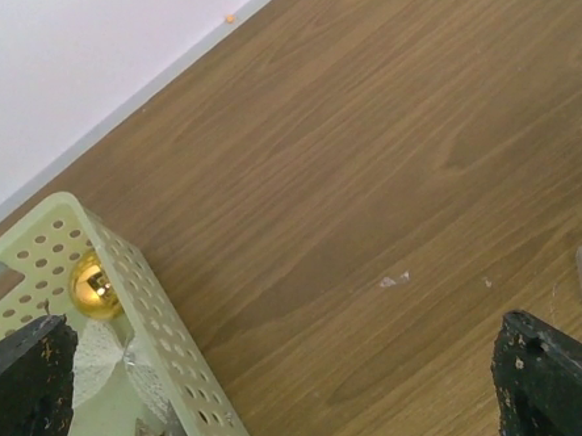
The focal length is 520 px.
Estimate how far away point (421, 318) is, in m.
0.290
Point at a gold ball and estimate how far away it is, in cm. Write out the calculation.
Position in the image: (91, 290)
Endpoints: (77, 263), (105, 319)
Size in pixels = √((105 - 77)² + (319 - 263)²) = 63 px
Real size ≈ 4.1 cm
Distance from the camera = focal length × real size / size in pixels = 520 × 4.1 / 63 = 33.8 cm
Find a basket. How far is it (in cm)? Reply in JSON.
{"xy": [41, 247], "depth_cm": 33.1}
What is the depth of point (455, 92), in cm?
34.8
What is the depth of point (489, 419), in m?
0.257
